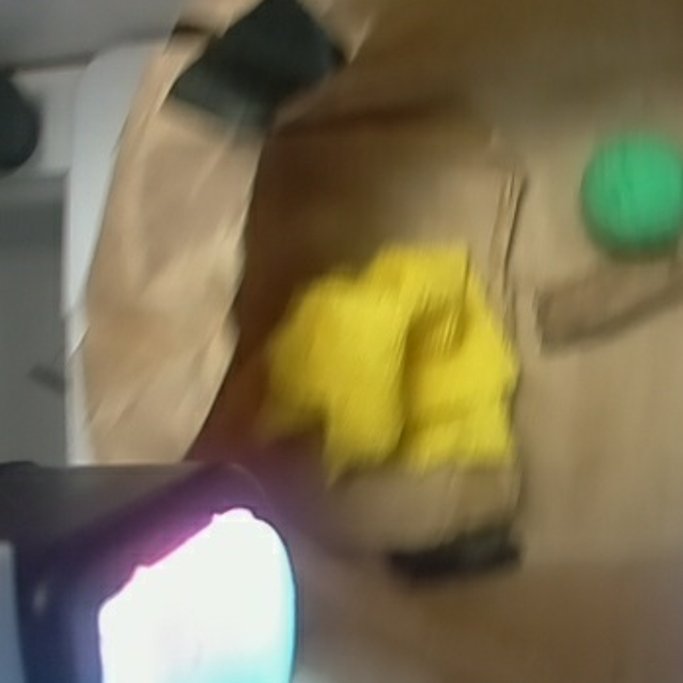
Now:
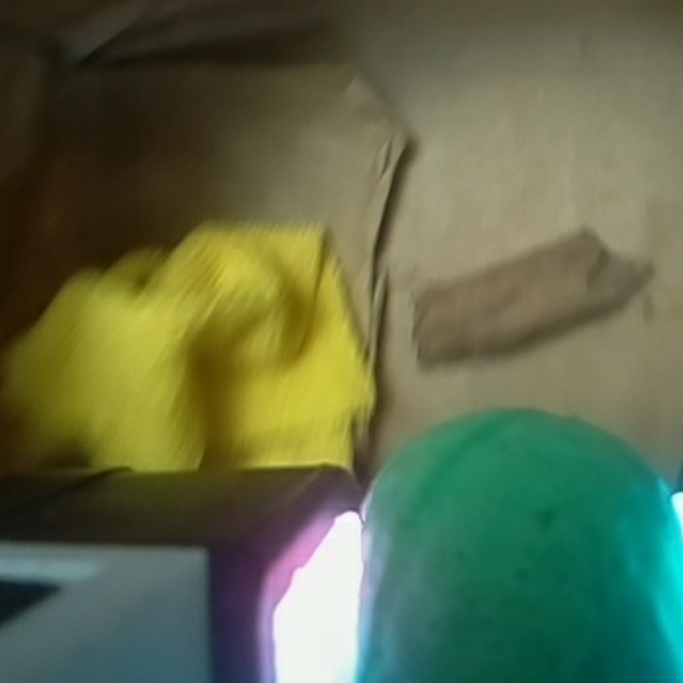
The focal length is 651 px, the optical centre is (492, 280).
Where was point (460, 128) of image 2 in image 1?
[558, 168]
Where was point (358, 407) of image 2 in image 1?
[506, 381]
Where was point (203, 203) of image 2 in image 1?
[366, 235]
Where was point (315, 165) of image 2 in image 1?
[452, 201]
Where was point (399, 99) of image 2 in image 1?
[511, 148]
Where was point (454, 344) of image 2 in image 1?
[573, 327]
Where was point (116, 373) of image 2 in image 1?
[356, 354]
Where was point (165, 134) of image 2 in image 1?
[332, 183]
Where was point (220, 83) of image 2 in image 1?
[373, 143]
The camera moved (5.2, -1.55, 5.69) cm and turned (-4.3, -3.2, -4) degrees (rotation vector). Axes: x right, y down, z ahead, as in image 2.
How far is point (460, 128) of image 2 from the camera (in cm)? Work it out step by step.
Same point in image 1: (558, 168)
Lens distortion: small
With the camera's turn undone = (558, 168) rotated by (4.3, 3.2, 4) degrees = (606, 122)
Parallax in x = 606 - 460 = 146 px
Pixels from centre = 606 - 492 = 114 px
Depth = (focal length · move right - pixels from centre · move ahead) / parallax = (651 · 5.2 - 114 · 5.69) / 146 = (3385.2 - 648.66) / 146 = 2736.54 / 146 = 18.7 cm
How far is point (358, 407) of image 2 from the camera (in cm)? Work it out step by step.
Same point in image 1: (506, 381)
Lens distortion: small
With the camera's turn undone = (506, 381) rotated by (4.3, 3.2, 4) degrees = (537, 334)
Parallax in x = 537 - 358 = 179 px
Pixels from centre = 537 - 492 = 45 px
Depth = (focal length · move right - pixels from centre · move ahead) / parallax = (651 · 5.2 - 45 · 5.69) / 179 = (3385.2 - 256.05) / 179 = 3129.15 / 179 = 17.5 cm
